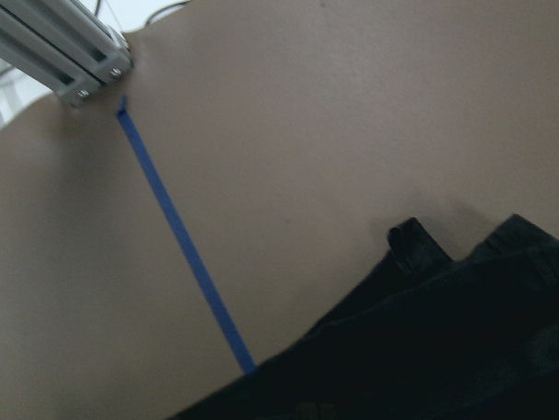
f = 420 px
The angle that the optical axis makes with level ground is 74°.
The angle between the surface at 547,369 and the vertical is 75°.
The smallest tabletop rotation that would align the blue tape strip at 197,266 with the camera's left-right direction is 61°.
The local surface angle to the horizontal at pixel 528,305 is 9°.
